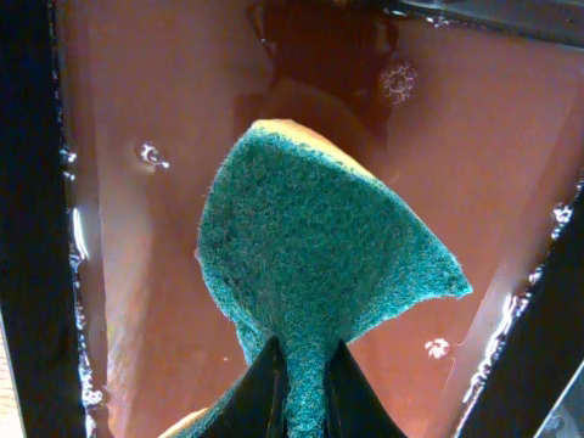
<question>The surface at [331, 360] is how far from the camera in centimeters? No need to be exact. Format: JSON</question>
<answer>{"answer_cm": 8}</answer>
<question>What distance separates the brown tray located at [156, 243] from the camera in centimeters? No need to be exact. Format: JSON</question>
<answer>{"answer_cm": 15}</answer>
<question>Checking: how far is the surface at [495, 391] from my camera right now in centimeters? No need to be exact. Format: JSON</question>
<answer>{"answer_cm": 17}</answer>
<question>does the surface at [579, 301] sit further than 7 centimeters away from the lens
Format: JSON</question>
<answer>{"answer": true}</answer>
